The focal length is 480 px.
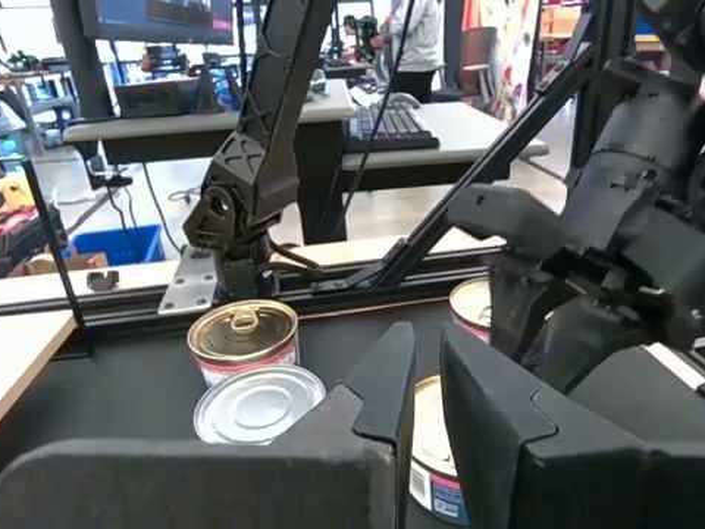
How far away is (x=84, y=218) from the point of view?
9.440 feet

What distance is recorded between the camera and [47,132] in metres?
3.698

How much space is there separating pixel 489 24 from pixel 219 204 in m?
3.462

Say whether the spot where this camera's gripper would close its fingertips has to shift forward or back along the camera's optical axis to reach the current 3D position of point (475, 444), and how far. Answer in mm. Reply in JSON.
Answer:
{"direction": "back", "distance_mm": 31}

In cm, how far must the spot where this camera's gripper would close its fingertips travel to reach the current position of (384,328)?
34.7

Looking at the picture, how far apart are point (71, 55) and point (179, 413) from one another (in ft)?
2.096

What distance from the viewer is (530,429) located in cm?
6.0

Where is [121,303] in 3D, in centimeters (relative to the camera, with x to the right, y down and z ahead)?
(-23.5, 4.0, 49.8)

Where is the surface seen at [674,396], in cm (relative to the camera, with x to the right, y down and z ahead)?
(24.0, 9.8, 33.6)

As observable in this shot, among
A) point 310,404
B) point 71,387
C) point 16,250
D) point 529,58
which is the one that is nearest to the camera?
point 310,404

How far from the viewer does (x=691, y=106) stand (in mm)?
247

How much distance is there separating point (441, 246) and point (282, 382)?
32.7cm

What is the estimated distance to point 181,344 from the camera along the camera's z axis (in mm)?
449

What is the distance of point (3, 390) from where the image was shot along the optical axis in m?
0.331

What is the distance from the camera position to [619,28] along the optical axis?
0.407m

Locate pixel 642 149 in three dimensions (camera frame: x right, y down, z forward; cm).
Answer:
(16.2, -6.5, 25.5)

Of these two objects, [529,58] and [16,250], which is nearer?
[16,250]

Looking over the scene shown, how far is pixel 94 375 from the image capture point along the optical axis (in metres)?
0.417

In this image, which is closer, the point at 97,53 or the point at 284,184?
the point at 284,184

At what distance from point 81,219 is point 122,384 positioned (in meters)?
2.837

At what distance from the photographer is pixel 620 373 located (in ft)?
1.199

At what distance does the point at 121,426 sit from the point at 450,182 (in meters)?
0.644

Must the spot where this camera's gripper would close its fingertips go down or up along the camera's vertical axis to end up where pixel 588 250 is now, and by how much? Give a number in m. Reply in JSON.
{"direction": "up", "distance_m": 0.028}

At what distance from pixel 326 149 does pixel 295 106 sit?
1.337 ft

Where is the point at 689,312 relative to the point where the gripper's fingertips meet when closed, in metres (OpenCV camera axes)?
(0.149, 0.003, 0.114)

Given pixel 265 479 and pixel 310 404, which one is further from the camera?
pixel 310 404

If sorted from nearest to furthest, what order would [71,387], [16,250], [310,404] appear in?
[310,404], [71,387], [16,250]
